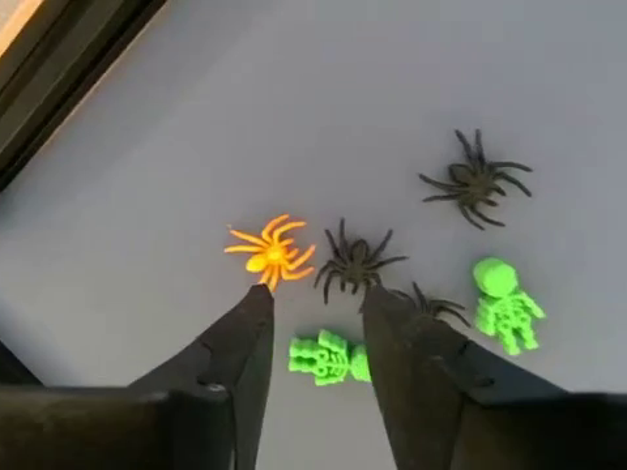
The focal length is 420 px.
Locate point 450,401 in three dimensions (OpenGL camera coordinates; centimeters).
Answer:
(2.2, -2.7, -7.1)

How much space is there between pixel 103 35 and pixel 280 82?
6.0 cm

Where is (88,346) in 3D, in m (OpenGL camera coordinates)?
(-0.094, -0.047, -0.169)

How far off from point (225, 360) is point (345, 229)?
0.092 metres

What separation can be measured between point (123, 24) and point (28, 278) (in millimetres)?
108

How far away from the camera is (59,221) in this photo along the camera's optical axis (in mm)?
158

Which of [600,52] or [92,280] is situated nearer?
[600,52]

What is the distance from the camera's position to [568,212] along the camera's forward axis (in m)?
0.147

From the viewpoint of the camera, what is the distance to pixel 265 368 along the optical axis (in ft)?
0.293

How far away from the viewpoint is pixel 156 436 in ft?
0.117

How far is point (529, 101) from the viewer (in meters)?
0.140

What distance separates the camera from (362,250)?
15.3 centimetres

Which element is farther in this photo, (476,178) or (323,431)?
(323,431)

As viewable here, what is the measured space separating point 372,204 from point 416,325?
0.231ft

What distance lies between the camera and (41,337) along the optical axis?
0.169 metres

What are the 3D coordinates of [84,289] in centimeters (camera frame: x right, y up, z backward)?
(-9.3, -2.2, -16.3)

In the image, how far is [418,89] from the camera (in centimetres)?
14.1

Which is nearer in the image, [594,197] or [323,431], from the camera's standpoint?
[594,197]

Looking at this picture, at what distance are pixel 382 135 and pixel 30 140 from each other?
12.7 cm

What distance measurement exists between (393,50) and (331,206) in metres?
0.055

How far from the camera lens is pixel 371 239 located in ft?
0.501
